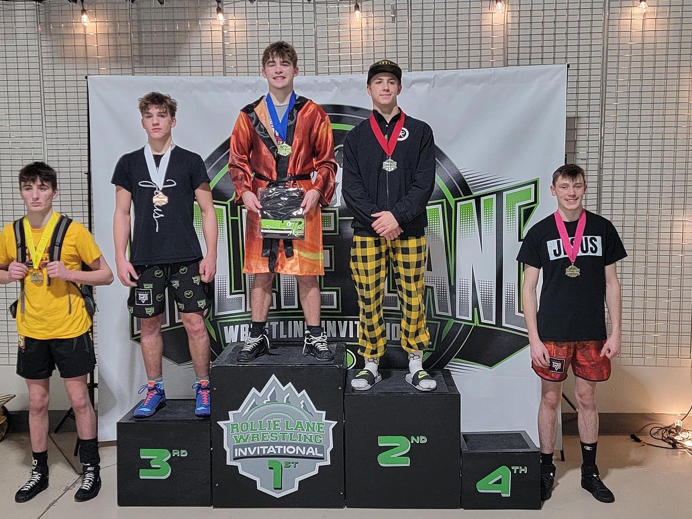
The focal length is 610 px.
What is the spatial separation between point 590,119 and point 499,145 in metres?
0.75

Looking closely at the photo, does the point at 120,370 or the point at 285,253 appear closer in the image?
the point at 285,253

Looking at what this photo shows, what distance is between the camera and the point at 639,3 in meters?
3.98

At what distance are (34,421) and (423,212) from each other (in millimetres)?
2354

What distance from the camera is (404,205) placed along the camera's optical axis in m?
3.09

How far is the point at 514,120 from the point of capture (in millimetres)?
3782

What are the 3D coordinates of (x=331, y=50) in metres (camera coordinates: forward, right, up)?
(4.12, -0.10, 1.40)

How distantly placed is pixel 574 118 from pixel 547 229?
1.28m

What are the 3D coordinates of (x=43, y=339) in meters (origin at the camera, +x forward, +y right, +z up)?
(3.10, -1.56, -0.41)

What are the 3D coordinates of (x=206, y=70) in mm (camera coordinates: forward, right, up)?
(4152, -948, 1284)

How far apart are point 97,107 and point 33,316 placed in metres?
1.45

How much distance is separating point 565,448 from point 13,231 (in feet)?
11.5

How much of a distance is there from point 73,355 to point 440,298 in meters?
2.20

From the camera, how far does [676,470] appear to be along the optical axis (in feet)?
11.7

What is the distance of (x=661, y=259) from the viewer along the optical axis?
4.10 m

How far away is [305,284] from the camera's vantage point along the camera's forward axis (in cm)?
336

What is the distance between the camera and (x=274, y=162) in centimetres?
333

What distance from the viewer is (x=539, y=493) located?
3118 millimetres

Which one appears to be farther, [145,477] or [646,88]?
[646,88]

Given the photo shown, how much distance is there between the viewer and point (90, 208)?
3991 mm

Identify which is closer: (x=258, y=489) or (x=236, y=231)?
(x=258, y=489)
